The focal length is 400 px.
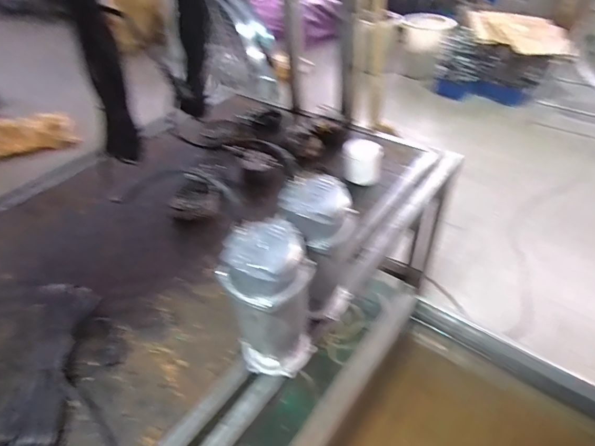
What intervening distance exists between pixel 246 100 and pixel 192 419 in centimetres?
128.2

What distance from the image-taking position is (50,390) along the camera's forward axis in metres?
0.787

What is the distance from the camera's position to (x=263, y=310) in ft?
1.995

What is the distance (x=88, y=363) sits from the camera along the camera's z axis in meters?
0.829

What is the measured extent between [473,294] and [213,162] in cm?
142.0

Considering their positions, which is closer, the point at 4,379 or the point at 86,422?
the point at 86,422

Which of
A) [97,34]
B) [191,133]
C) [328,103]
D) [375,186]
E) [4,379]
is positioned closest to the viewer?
[97,34]

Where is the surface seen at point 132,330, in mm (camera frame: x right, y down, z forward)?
(-357, 234, 884)

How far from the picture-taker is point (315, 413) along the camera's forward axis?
70.6cm

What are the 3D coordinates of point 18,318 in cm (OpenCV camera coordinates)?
(-64.0, 22.0, 94.6)

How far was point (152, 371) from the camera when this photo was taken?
2.624 feet

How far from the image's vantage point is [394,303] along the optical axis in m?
0.874

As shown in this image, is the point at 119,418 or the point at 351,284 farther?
the point at 351,284

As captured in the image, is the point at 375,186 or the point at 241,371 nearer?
the point at 241,371

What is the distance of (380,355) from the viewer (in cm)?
79.2

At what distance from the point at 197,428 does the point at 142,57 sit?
667 mm

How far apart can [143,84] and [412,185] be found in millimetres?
811

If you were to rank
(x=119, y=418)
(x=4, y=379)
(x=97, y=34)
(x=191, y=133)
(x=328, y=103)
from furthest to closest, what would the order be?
1. (x=328, y=103)
2. (x=191, y=133)
3. (x=4, y=379)
4. (x=119, y=418)
5. (x=97, y=34)

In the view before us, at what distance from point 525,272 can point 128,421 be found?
1.914m

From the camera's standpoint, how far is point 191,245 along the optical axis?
1.215m

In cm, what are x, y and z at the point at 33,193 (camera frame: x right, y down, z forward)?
(-83.1, -9.4, 129.6)

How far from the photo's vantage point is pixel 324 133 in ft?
4.404

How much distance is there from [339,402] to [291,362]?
0.385ft
